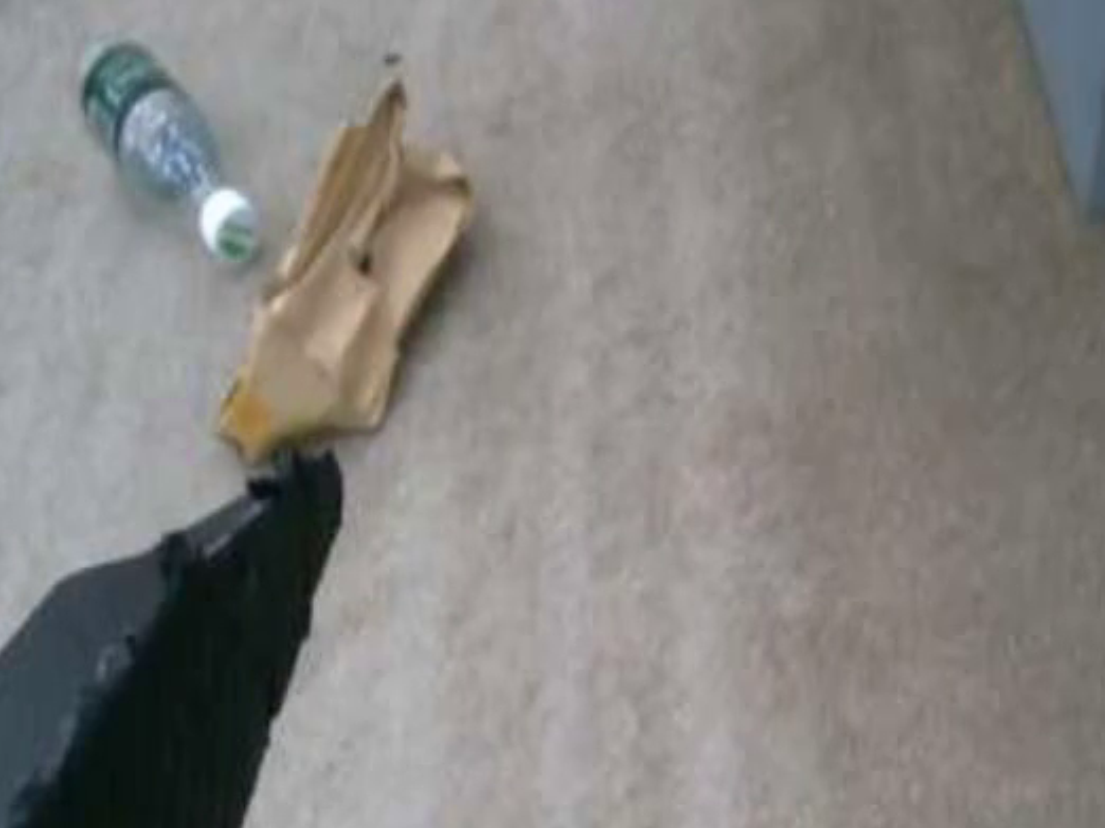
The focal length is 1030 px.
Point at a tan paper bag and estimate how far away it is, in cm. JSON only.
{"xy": [388, 214], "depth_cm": 59.5}
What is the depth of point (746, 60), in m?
0.68
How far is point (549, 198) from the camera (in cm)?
64.7
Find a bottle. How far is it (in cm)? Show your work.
Pixel: (147, 119)
Endpoints: (88, 57), (257, 247)
Apparent span = sqrt((257 - 88)^2 + (247 - 57)^2) = 254 px
Physical span: about 16.0 cm
Depth = focal length * physical span / apparent span = 1030 * 16.0 / 254 = 64.9 cm
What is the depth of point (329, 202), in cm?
58.9
